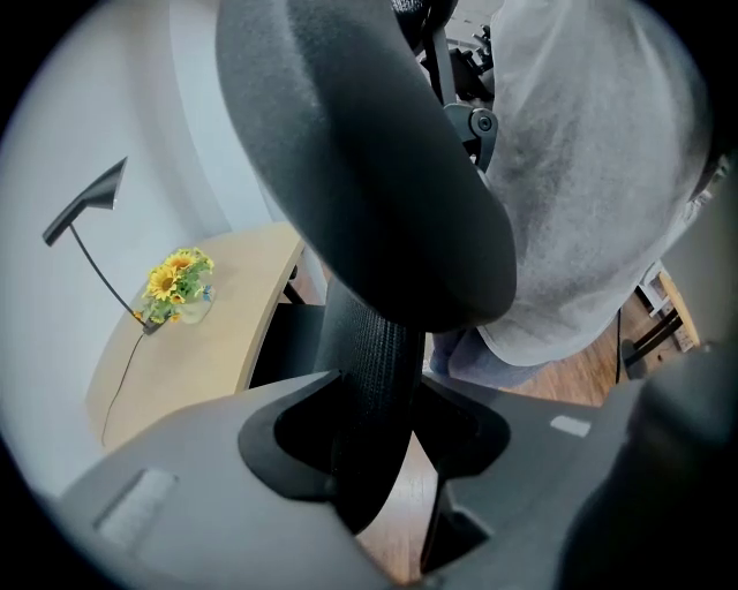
How far is pixel column 234, row 296 from where the picture was taken, in cm?
38.9
What's the camera's distance to pixel column 230, row 161, in cm?
87.1
camera to pixel column 261, row 193 distance pls
Give it in cm.
129.4
Give the depth of pixel column 223, row 347 relative to the camera. Give it in cm.
29.6
how far apart pixel column 238, row 153 and pixel column 232, row 219
Give it in cm.
54.3
Judge whether pixel column 245, row 333 lies more than 60cm away from the camera.
No.
200cm — is pixel column 238, row 153 closer than that to the camera?
Yes.
Can you tell how far pixel column 232, row 219 is from the camera, in cm?
100.4
